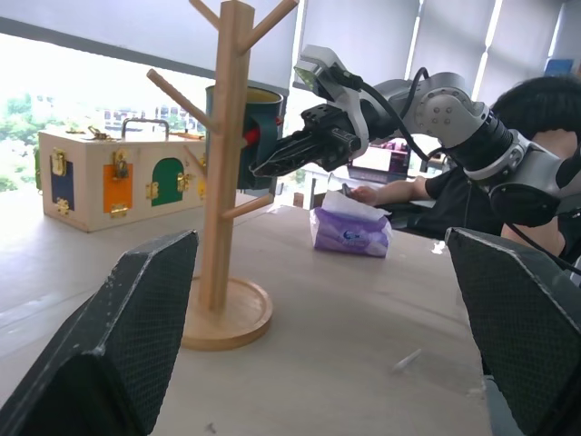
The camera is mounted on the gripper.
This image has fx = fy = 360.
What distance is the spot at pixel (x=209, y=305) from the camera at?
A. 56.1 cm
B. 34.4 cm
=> B. 34.4 cm
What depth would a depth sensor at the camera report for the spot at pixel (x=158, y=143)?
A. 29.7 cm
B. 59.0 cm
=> B. 59.0 cm
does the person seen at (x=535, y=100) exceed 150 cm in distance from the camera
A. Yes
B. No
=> B. No
